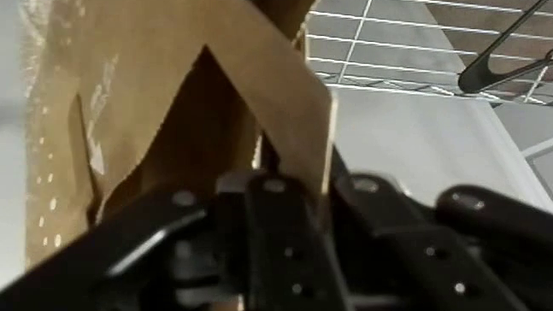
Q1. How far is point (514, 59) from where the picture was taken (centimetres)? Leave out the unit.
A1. 77.4

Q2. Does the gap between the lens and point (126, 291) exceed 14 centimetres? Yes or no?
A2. no

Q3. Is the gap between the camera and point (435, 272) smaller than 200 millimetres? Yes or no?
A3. yes

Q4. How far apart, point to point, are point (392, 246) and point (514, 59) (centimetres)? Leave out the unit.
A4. 72.1

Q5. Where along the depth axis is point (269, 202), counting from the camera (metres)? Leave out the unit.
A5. 0.125

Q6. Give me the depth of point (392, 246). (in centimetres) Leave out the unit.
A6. 11.2

